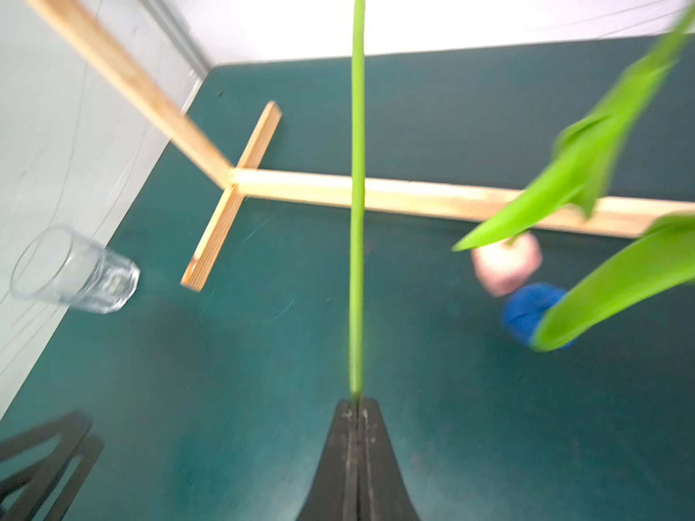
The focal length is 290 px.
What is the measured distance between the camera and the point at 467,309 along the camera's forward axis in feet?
0.900

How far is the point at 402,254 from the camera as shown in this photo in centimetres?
31.5

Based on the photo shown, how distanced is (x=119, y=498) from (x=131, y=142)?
0.481 metres

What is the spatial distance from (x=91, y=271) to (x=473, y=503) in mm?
448

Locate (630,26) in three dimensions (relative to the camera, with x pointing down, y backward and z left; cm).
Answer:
(-26.1, -34.0, -33.8)

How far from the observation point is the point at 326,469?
0.069 metres

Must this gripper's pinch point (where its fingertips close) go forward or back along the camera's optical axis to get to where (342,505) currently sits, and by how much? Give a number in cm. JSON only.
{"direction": "back", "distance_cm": 3.5}

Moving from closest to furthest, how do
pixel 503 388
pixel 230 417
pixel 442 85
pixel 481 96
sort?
pixel 503 388 → pixel 230 417 → pixel 481 96 → pixel 442 85

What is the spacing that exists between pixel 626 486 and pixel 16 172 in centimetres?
71.0

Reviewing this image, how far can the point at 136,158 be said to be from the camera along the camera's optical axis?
1.683 ft

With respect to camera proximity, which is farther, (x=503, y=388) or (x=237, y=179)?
(x=237, y=179)

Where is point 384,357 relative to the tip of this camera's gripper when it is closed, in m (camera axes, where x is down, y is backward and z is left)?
(0.036, -0.183, -0.030)

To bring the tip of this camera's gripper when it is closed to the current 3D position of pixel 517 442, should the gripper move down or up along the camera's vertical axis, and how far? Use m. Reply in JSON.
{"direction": "down", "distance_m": 0.081}

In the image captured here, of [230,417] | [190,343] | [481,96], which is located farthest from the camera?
[481,96]

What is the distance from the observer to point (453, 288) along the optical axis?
0.938 ft

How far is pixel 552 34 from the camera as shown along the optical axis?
375mm

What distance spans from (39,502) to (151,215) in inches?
15.17

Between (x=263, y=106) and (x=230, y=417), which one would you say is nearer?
(x=230, y=417)

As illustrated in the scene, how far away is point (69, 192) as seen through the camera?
0.446m

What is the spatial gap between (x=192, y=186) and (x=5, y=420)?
363 mm

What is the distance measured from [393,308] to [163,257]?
33.3 cm

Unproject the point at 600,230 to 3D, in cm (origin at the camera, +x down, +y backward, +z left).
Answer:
(-2.5, -26.4, -23.0)

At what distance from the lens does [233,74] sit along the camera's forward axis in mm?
570

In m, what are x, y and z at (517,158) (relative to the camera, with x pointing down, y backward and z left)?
(-0.106, -0.323, -0.190)

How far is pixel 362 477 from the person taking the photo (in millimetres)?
70

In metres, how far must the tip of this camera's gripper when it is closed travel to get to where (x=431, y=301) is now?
0.206

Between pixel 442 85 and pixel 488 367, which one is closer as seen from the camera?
pixel 488 367
